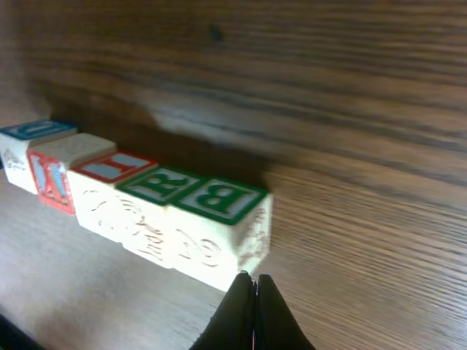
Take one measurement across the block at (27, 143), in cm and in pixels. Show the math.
Actual span ~ 3.6 cm
Edge pixels: (7, 176), (43, 120)
Apparent span = sqrt((43 - 7)**2 + (176 - 120)**2) = 67 px
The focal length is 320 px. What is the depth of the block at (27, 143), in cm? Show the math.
Distance from the camera = focal length * actual span / apparent span = 320 * 3.6 / 67 = 17.2 cm
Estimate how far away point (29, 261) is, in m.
0.291
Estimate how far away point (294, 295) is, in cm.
14.2
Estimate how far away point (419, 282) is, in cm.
11.0
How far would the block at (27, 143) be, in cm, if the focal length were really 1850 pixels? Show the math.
Distance from the camera = focal length * actual span / apparent span = 1850 * 3.6 / 67 = 99.4 cm
